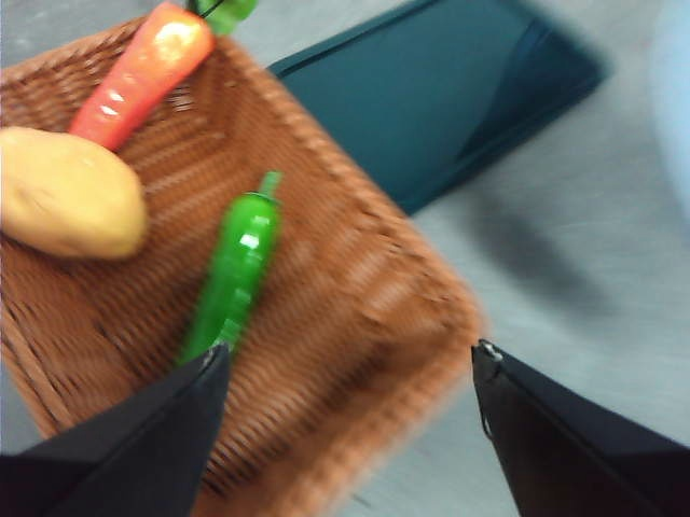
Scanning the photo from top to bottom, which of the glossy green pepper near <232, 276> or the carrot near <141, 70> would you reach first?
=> The carrot
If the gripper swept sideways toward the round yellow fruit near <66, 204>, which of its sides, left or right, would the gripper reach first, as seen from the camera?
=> Right
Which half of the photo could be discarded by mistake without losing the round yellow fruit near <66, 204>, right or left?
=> Right
